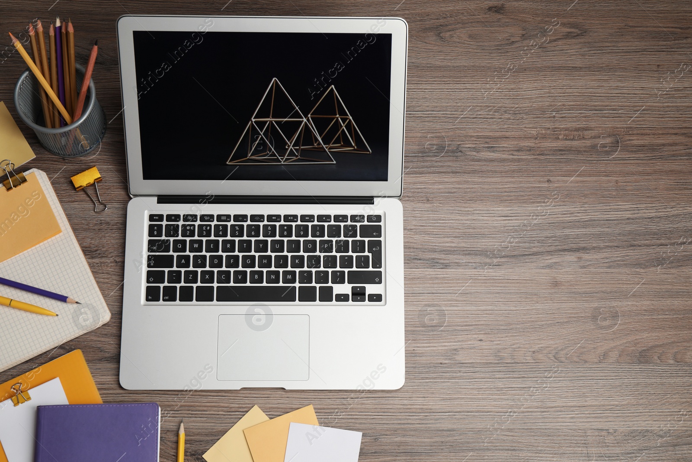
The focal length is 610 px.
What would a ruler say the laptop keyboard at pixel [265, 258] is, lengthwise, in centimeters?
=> 25.7 centimeters.
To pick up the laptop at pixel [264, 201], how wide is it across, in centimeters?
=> 28.8 centimeters.
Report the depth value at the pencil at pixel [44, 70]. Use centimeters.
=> 64.8 centimeters.
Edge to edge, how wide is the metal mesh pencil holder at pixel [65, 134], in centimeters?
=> 9.5 centimeters.
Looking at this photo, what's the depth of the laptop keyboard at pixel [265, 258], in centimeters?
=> 66.8 centimeters.
